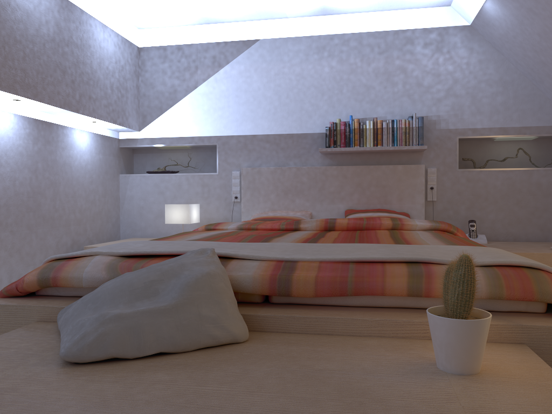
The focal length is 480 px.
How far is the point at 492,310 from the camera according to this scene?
57.1 inches

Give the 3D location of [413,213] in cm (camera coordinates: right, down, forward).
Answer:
(120, 6, 418)

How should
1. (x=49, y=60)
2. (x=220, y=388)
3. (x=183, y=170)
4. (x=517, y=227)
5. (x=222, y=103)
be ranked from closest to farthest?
(x=220, y=388), (x=49, y=60), (x=517, y=227), (x=222, y=103), (x=183, y=170)

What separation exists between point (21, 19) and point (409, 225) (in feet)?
9.45

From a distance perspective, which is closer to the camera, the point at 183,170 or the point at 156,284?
the point at 156,284

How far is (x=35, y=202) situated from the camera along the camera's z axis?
3558 mm

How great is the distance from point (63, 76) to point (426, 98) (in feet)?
9.81

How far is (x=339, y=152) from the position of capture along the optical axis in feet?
14.0

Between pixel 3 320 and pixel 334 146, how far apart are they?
310cm

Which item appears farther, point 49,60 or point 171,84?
point 171,84

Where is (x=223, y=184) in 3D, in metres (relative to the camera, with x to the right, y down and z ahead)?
(-0.50, -0.21, 4.59)

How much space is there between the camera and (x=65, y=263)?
67.2 inches

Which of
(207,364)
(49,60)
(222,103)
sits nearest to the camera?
(207,364)

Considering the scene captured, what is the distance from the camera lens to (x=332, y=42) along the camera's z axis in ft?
14.4

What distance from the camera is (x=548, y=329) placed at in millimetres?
1293

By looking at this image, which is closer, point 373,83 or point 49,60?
point 49,60

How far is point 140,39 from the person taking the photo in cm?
472

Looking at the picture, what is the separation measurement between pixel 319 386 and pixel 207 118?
12.7 ft

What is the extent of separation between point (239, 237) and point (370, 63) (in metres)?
2.57

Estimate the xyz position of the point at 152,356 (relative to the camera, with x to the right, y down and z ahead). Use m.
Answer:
(-0.32, 0.38, 1.22)

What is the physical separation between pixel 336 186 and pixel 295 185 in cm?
37

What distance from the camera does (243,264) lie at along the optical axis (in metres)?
1.62

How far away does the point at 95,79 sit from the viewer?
3.96m
